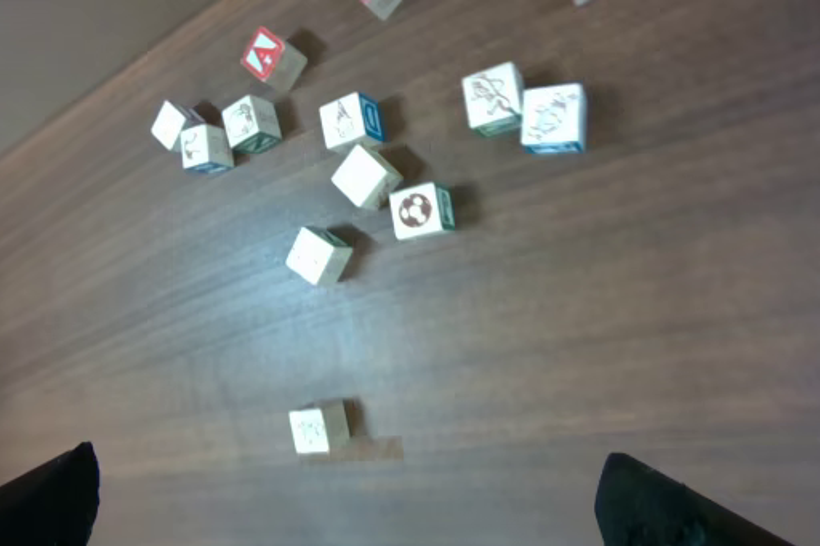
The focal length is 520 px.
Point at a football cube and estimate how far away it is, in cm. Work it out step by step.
Location: (422, 202)
Edges: (393, 216), (451, 204)
Size in pixels = sqrt((451 - 393)**2 + (216 - 204)**2) = 59 px
True size ~ 3.7 cm
Depth = focal length * true size / size in pixels = 520 * 3.7 / 59 = 32.6 cm
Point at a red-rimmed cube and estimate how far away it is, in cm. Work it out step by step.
Location: (276, 63)
Edges: (249, 45), (297, 77)
Size in pixels = sqrt((297 - 249)**2 + (77 - 45)**2) = 58 px
True size ~ 4.0 cm
Depth = focal length * true size / size in pixels = 520 * 4.0 / 58 = 35.9 cm
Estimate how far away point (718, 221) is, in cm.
26.9
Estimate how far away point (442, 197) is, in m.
0.324
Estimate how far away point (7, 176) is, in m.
0.602
